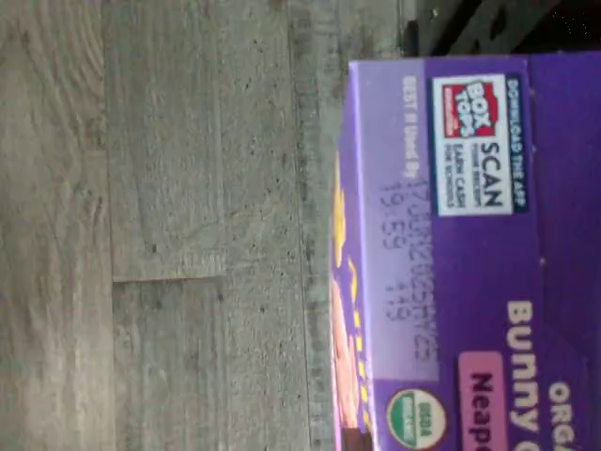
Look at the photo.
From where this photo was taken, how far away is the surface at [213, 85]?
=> 433mm.
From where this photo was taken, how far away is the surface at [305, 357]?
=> 422mm.
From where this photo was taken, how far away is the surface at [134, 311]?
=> 423mm.
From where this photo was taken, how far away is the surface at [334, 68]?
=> 436mm.
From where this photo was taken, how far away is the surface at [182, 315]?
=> 423mm.
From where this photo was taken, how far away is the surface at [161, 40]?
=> 434mm.
